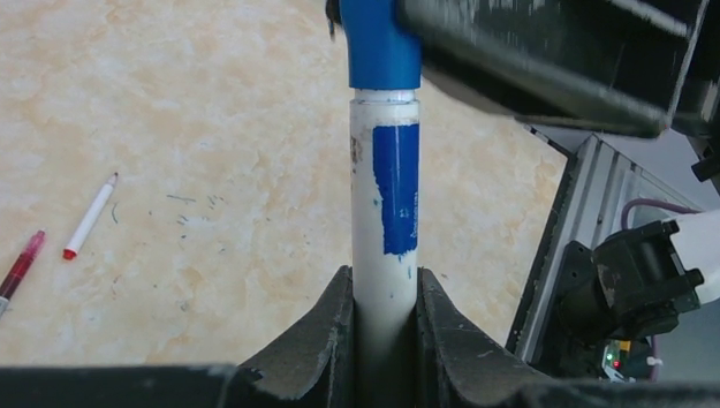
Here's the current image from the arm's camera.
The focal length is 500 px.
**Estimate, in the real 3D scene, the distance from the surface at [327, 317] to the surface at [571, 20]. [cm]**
Approximately 8.6 cm.

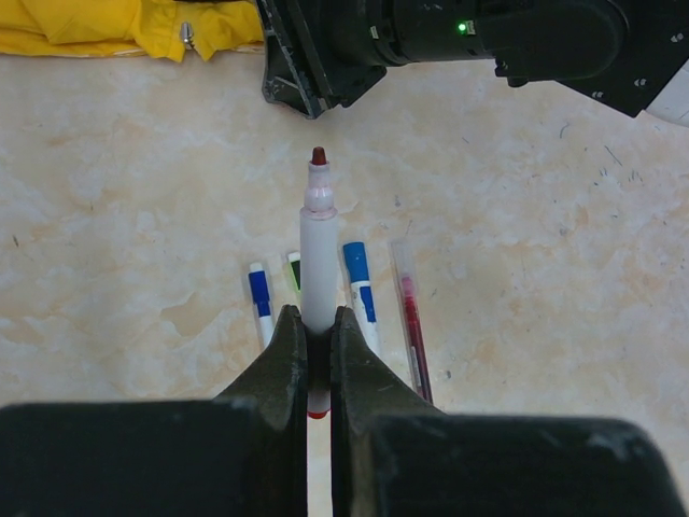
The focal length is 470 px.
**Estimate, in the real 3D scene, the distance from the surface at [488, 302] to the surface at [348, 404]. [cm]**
Approximately 33.2 cm.

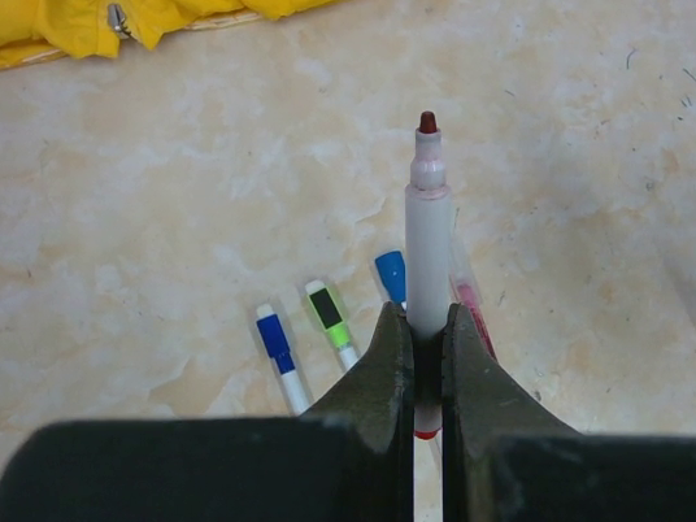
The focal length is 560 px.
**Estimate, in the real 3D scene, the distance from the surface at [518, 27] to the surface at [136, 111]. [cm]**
Approximately 26.4 cm.

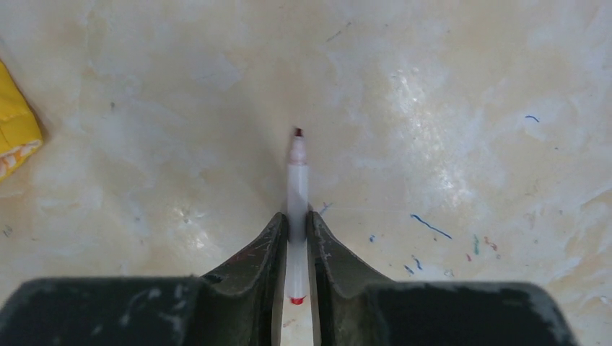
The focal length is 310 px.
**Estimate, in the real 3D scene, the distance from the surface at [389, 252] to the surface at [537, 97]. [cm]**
Approximately 9.7 cm.

